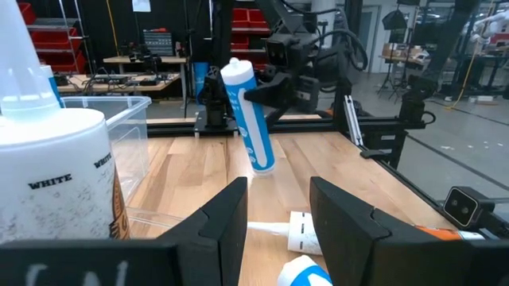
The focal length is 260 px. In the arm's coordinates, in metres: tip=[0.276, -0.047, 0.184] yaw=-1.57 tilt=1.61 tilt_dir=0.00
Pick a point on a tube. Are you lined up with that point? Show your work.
Tube: at (253, 127)
Where the gripper would land if lowered vertically: below the picture
Gap right in the picture ≈ -0.016 m
Gap up in the picture ≈ 0.309 m
Picture right, in the arm's axes = (cos(yaw), sin(yaw)) = (cos(-1.57), sin(-1.57)) = (0.001, -1.000)
Picture up, in the arm's axes = (-sin(yaw), cos(yaw)) = (1.000, 0.001)
Move = gap right × picture right + gap up × picture up = -0.016 × (0.001, -1.000) + 0.309 × (1.000, 0.001) = (0.309, 0.016) m
Goal = tip + move = (0.276, -0.047) + (0.309, 0.016) = (0.585, -0.031) m
Distance to move = √(0.309² + 0.016²) = 0.309 m
Lined up (within 0.02 m)? 0.309 ≥ 0.02, so no
